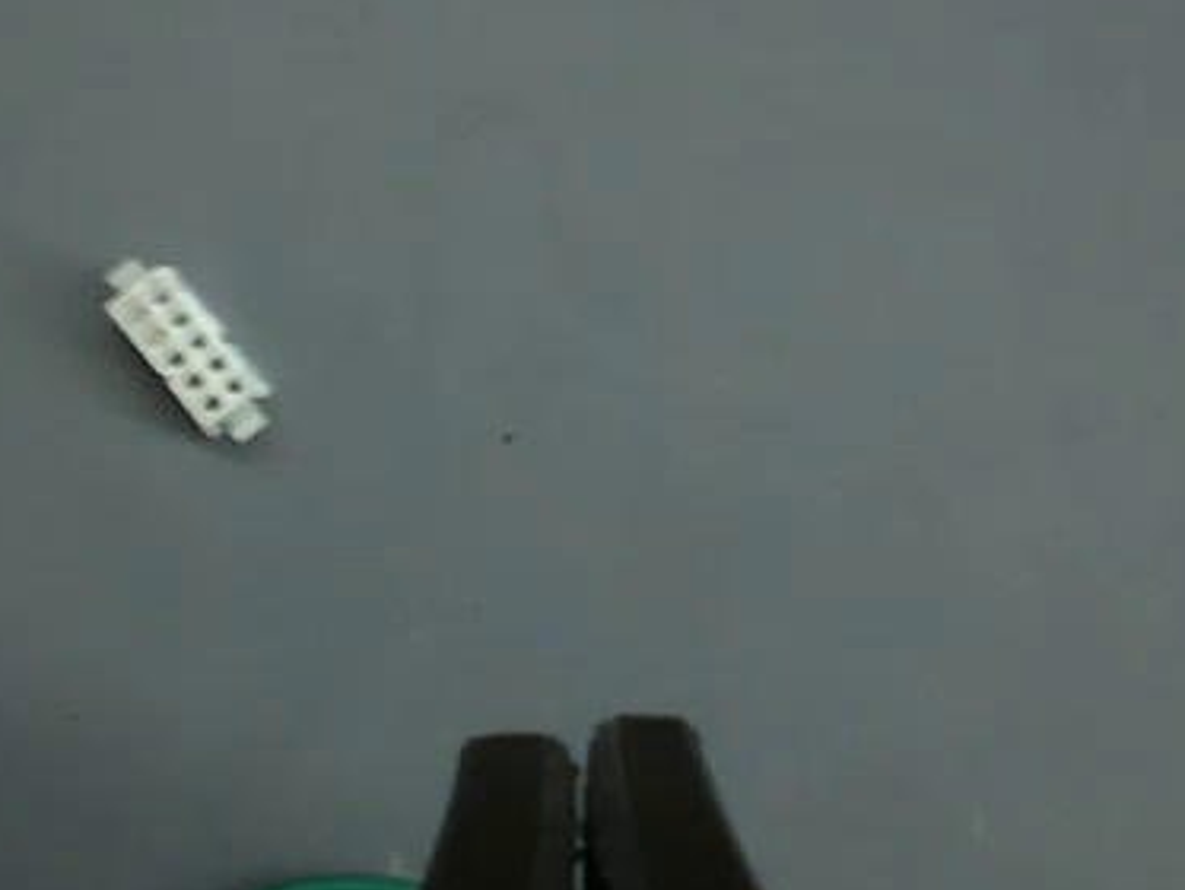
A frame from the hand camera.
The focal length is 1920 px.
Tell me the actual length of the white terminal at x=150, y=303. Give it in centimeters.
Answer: About 3.3 cm.
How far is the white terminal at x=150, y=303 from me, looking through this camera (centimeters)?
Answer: About 28.9 cm.
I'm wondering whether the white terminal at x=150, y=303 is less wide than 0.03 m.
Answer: Yes.
